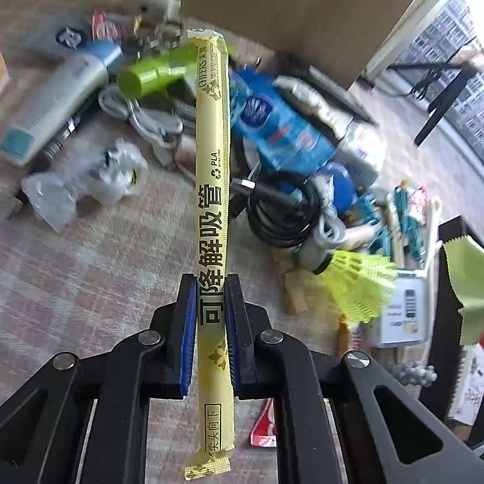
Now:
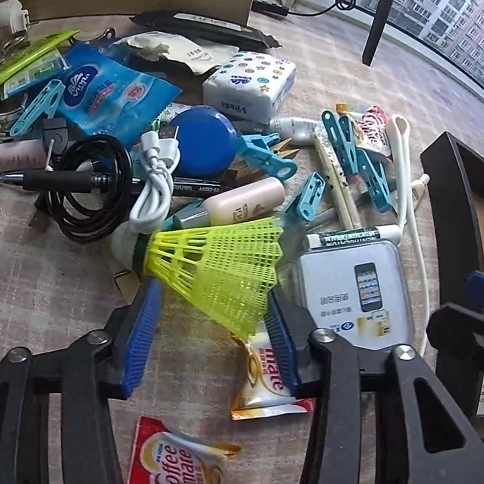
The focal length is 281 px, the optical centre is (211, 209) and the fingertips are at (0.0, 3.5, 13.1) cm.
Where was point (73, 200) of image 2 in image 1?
[263, 210]
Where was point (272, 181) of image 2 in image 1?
[369, 227]
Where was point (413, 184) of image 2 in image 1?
[435, 247]
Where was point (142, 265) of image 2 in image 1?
[323, 270]
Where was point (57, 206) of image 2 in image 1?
[254, 212]
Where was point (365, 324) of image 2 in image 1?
[406, 325]
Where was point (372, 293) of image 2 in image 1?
[411, 307]
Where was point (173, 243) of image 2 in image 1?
[343, 259]
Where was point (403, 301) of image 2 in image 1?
[424, 316]
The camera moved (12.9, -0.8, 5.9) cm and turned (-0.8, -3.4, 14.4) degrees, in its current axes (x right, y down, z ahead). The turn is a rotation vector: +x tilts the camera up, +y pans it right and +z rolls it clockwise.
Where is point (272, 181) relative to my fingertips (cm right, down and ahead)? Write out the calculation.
Match in image 1: (369, 227)
Lens distortion: too large to triangulate
Depth ≈ 17.2 cm
Right of the camera = (x − centre x) × depth ÷ focal length = (272 − 211) × 17.2 ÷ 281 = 3.7 cm
Down from the camera = (y − centre y) × depth ÷ focal length = (181 − 209) × 17.2 ÷ 281 = -1.7 cm
Offset = (right, down, depth) − fingertips = (3.7, -1.7, 17.2) − (0.0, 3.5, 13.1) = (3.7, -5.2, 4.1) cm
Between the fingers? no
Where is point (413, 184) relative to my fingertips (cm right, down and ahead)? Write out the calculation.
Match in image 1: (435, 247)
Lens distortion: too large to triangulate
Depth ≈ 20.7 cm
Right of the camera ≈ 18.5 cm
Down from the camera ≈ -2.2 cm
Offset = (right, down, depth) − fingertips = (18.5, -2.2, 20.7) − (0.0, 3.5, 13.1) = (18.5, -5.7, 7.6) cm
Between the fingers? no
